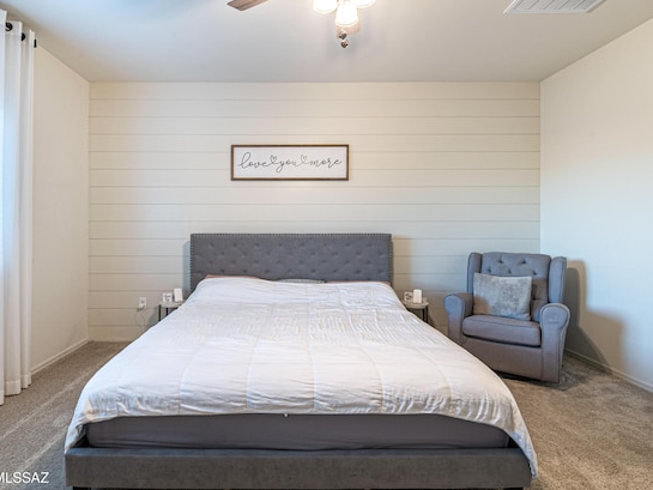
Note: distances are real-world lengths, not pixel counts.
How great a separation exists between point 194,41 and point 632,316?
4346 mm

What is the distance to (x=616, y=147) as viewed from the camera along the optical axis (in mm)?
3189

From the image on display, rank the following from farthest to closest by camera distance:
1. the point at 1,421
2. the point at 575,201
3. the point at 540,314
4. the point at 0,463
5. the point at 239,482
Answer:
the point at 575,201 > the point at 540,314 > the point at 1,421 > the point at 0,463 > the point at 239,482

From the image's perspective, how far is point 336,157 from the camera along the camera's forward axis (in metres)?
3.98

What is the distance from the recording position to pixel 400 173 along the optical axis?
403 cm

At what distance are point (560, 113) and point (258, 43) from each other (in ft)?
10.1

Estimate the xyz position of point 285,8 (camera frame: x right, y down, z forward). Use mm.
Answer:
(-294, -1710, 2671)

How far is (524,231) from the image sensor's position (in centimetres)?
408

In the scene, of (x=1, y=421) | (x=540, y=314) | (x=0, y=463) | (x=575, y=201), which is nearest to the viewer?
(x=0, y=463)

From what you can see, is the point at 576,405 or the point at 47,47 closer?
the point at 576,405

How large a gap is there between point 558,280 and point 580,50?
6.95 feet

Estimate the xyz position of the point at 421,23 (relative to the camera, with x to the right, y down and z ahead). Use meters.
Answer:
(0.73, -1.72, 2.84)

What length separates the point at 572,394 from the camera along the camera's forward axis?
2.83 m

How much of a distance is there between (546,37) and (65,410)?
471 cm

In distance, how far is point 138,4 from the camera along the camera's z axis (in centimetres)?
261

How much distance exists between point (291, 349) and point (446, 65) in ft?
10.3

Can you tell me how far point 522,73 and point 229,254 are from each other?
3.59 meters

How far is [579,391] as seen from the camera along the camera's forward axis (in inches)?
114

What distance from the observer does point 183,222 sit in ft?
13.1

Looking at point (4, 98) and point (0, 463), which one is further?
point (4, 98)

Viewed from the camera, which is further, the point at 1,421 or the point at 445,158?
the point at 445,158

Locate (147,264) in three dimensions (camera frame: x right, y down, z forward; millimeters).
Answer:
(-1933, 208, 4002)

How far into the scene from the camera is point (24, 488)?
1.78 meters
